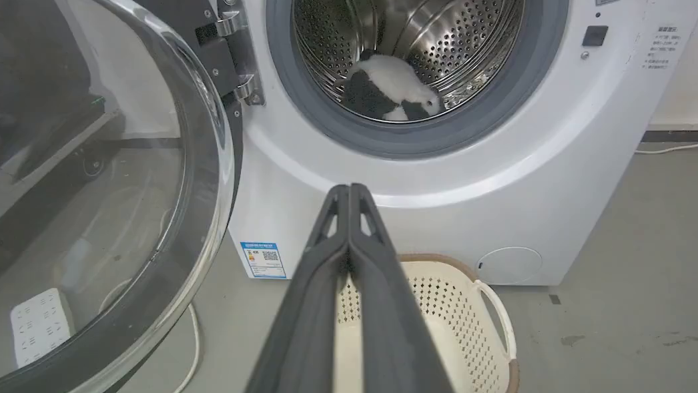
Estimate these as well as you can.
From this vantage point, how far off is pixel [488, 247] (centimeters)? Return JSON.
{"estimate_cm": 55.8}
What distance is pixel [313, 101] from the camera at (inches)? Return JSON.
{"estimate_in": 16.9}
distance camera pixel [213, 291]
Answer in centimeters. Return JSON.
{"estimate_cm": 70.3}
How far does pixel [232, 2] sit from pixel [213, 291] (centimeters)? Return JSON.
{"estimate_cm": 57.1}
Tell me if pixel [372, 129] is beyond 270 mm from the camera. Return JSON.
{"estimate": true}
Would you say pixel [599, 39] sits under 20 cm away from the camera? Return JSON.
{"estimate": false}
